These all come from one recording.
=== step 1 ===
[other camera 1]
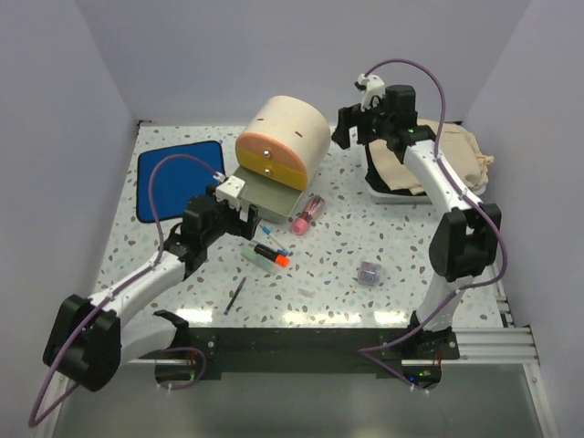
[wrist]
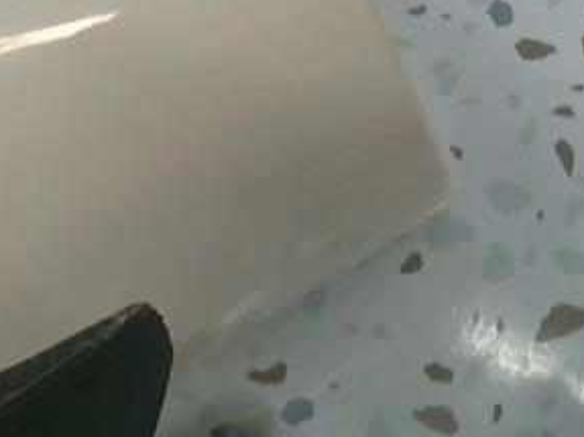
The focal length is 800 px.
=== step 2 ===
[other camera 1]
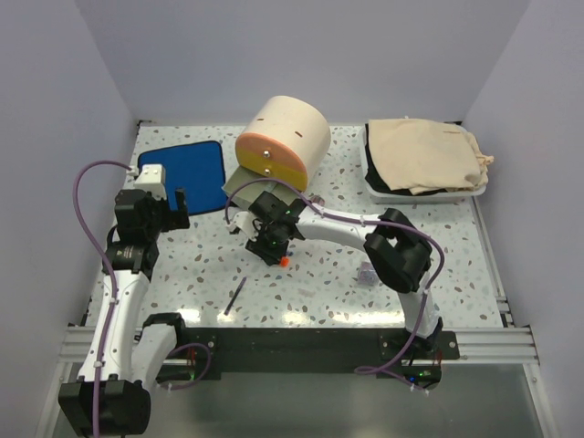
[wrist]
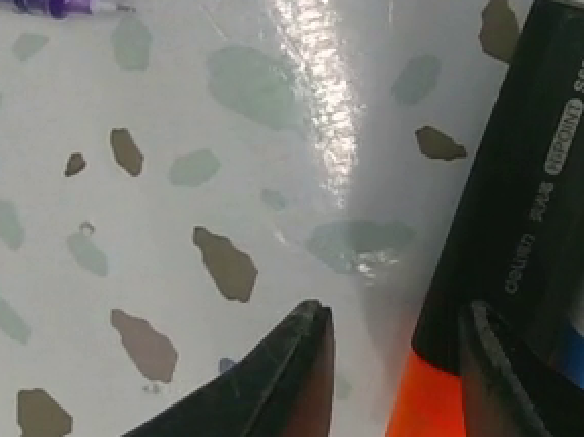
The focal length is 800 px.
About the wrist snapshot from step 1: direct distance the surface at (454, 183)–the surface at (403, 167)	6.1 inches
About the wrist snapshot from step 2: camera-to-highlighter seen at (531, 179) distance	5.5 inches
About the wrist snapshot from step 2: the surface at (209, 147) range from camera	6.6 inches
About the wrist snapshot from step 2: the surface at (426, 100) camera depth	6.0 inches
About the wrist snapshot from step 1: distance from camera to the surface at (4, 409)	3.8 inches
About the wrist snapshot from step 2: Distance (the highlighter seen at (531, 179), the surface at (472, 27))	1.2 inches
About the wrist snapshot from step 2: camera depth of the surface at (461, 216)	5.9 inches
